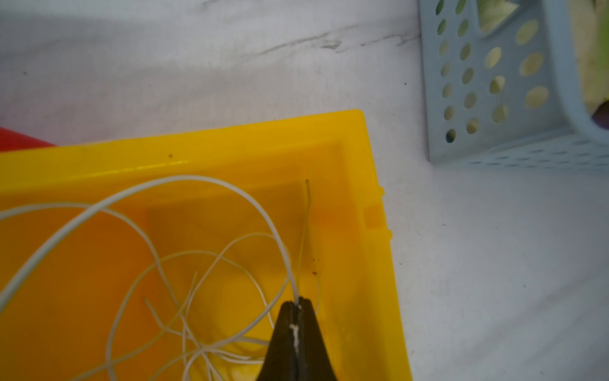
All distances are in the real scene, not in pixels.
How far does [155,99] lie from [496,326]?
0.284 metres

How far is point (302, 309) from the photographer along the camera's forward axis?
84 millimetres

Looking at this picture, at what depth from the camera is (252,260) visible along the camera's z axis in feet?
0.448

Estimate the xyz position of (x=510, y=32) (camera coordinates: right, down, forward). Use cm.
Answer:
(10.3, -7.1, 10.2)

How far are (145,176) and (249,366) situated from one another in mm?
123

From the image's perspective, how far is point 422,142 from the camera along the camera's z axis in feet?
0.537

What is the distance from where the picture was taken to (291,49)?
0.510ft

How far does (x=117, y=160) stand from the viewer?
6.2cm

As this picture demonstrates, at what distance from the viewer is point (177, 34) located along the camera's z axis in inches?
5.69

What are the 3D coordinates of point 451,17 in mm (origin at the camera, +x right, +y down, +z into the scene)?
(103, -106, 140)

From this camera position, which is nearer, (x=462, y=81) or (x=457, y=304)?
(x=462, y=81)

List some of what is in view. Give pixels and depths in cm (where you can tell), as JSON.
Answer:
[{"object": "yellow bin", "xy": [231, 138], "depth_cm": 6.7}, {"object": "white cable", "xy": [197, 179]}]

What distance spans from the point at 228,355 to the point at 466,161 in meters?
0.187

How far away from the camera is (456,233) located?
0.161 meters

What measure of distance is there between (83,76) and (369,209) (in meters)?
0.185

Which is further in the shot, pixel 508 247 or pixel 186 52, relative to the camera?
pixel 508 247

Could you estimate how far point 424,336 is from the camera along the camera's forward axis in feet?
0.491

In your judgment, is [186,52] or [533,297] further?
[533,297]
